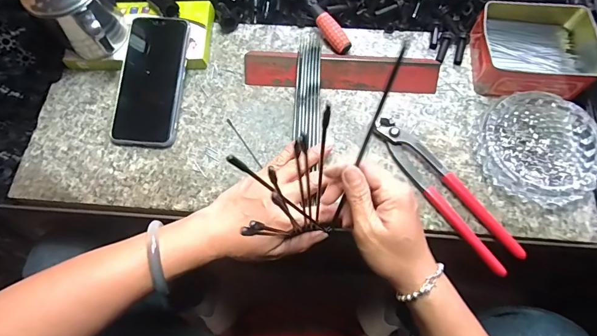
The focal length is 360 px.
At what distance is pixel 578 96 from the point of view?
1.357 ft

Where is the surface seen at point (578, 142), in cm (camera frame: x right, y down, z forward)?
(30.5, -2.8, 38.8)

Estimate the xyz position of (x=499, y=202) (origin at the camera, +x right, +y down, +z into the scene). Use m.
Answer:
(0.215, 0.036, 0.384)

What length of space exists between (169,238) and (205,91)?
0.192 m

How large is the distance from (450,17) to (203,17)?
0.318m

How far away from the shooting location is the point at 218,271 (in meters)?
0.824

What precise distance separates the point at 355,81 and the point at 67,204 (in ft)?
1.178

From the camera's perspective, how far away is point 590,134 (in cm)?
38.0

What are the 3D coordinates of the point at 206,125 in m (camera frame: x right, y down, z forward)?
(-0.109, -0.051, 0.428)

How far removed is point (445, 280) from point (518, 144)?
19.0 centimetres

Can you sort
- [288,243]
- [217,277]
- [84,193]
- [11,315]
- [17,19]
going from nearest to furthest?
1. [11,315]
2. [288,243]
3. [84,193]
4. [17,19]
5. [217,277]

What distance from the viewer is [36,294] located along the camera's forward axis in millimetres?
286

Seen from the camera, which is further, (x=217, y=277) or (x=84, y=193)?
(x=217, y=277)

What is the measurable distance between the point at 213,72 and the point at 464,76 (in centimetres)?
31.4

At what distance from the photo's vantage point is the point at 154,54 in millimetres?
503

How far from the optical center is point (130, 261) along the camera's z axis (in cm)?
32.1

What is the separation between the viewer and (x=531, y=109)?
16.02 inches

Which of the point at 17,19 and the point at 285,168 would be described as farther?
the point at 17,19

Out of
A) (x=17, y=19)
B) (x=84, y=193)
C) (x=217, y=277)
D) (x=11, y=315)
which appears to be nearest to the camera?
(x=11, y=315)

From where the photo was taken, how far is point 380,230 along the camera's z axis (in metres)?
0.291

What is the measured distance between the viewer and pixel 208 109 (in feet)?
1.428

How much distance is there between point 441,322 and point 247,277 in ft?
2.019

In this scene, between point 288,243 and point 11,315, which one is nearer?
point 11,315
